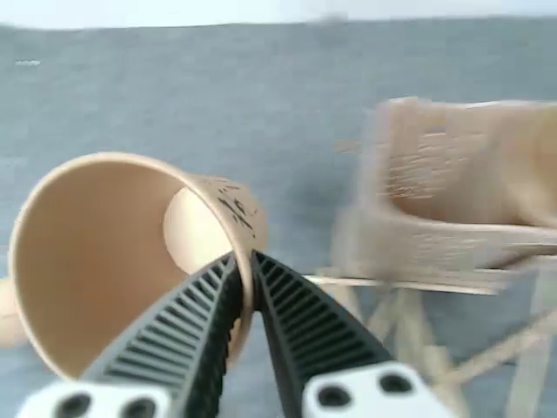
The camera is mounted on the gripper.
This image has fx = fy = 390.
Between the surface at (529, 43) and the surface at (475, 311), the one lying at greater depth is the surface at (529, 43).
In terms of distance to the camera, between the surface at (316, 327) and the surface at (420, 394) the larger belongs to the surface at (316, 327).
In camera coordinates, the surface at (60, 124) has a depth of 45.7 cm.
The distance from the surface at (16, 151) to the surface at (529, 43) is 58.7 cm.
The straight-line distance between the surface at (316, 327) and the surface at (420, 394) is 2.8 cm.
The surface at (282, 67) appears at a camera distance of 44.9 cm.
